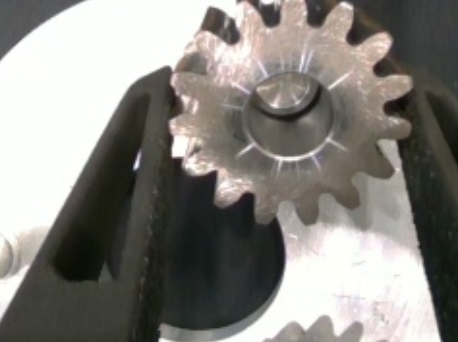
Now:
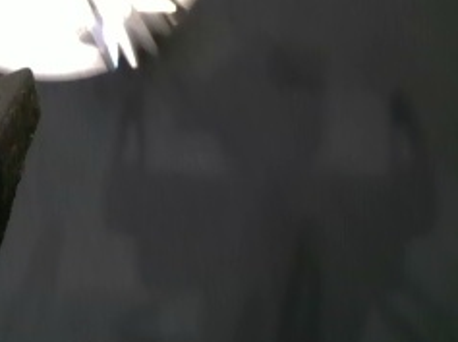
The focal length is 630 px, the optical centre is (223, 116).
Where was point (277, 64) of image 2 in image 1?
out of view
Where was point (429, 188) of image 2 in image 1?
out of view
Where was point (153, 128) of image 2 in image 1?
out of view
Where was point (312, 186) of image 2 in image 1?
out of view
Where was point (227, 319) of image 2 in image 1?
out of view
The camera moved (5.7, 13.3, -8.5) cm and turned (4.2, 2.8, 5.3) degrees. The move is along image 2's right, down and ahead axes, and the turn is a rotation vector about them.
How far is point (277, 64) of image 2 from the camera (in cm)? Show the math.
In image 1: out of view, so can't triangulate
Depth ≈ 25.0 cm
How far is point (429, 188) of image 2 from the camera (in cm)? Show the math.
In image 1: out of view, so can't triangulate
Depth ≈ 24.9 cm
